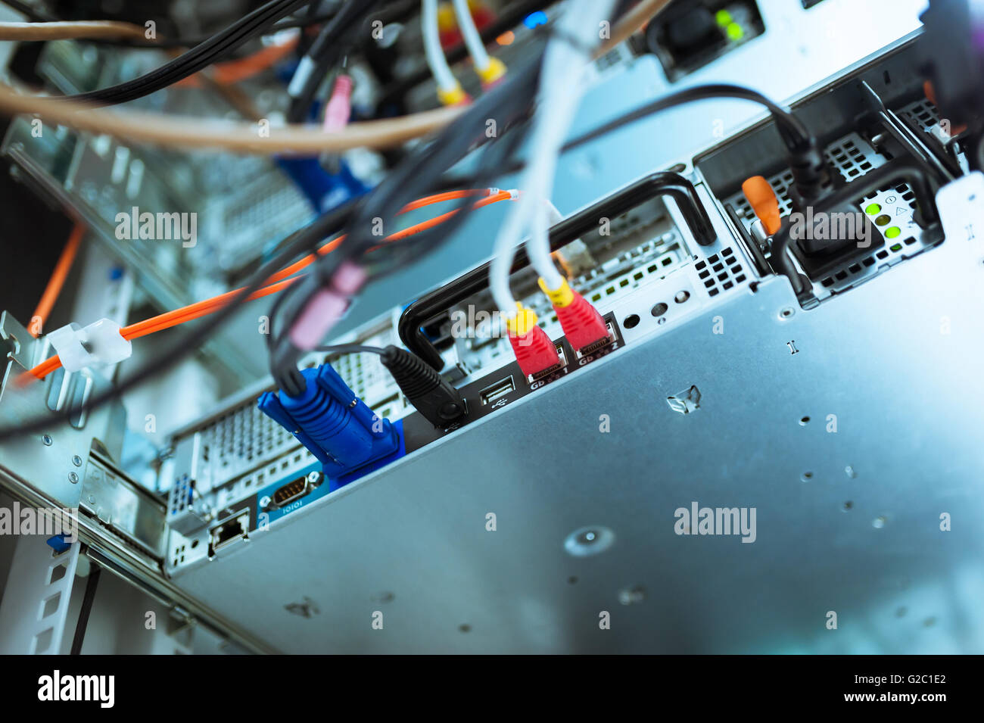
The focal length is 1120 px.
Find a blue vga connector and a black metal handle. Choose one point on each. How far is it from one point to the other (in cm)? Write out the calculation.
Blue vga connector: pixel (335, 426), depth ≈ 39.2 cm
Black metal handle: pixel (556, 242), depth ≈ 40.7 cm
Gap in the image plane ≈ 10.2 cm
Depth gap = 40.7 − 39.2 = 1.5 cm
Total distance = √(gap in the image plane² + depth gap²) = √(10.2² + 1.5²) = 10.3 cm
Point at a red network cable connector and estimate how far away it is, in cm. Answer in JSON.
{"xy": [531, 344], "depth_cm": 38.6}
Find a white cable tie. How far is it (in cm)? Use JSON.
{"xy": [89, 344], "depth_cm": 40.8}
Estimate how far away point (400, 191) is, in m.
0.324
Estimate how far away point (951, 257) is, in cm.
37.0
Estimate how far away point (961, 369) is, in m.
0.401
